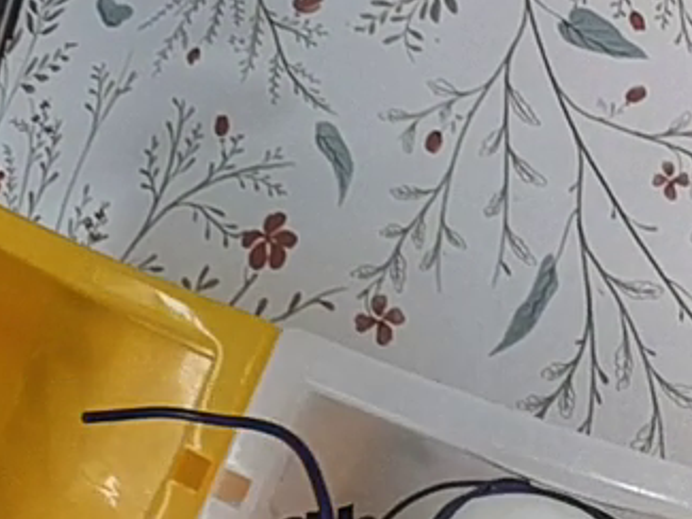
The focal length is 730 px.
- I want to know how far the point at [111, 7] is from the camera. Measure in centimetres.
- roughly 29.1 cm
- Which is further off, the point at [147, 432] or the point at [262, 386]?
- the point at [147, 432]
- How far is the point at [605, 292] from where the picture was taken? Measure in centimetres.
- roughly 21.2 cm
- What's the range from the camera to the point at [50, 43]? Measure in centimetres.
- roughly 29.3 cm
